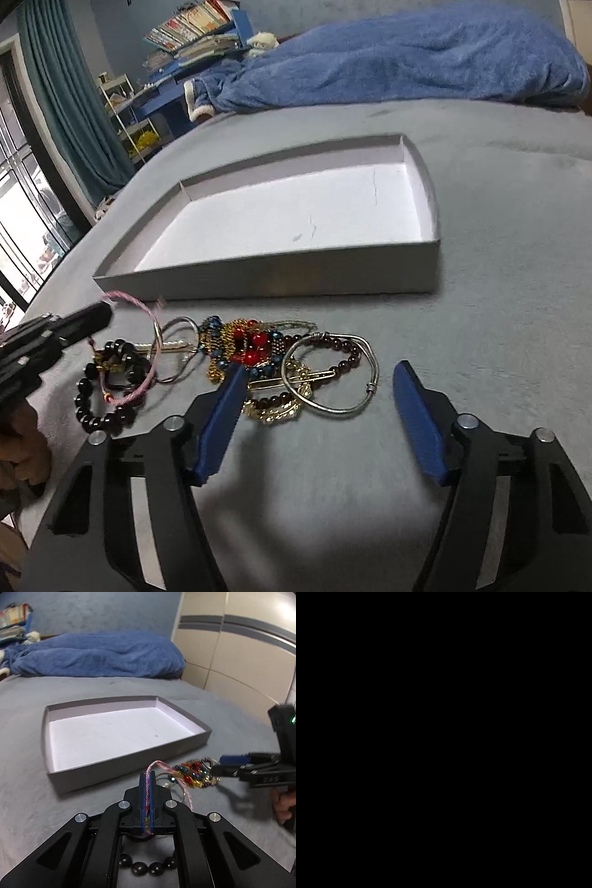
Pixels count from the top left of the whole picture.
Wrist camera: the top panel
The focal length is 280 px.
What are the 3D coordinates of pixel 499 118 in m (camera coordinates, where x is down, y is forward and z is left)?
(-0.345, 0.345, -0.378)

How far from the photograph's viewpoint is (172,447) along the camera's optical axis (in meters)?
0.064

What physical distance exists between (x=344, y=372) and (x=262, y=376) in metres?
0.042

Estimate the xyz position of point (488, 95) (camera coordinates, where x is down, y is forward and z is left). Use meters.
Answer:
(-0.547, 0.467, -0.500)

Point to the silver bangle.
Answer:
(344, 377)

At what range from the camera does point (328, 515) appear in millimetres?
87

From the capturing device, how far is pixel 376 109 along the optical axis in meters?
0.482

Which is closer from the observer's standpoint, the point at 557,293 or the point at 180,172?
the point at 557,293

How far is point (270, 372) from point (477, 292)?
0.124 metres

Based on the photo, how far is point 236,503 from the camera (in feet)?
0.327

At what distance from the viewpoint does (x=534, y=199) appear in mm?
172

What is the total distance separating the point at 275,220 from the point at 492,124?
0.427 m

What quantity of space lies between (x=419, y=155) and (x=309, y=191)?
114mm

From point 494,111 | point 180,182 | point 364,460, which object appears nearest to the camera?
point 364,460

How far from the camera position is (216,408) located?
0.083m

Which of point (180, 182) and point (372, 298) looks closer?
point (372, 298)

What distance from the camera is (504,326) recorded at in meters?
0.116

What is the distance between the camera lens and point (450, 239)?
0.171 m
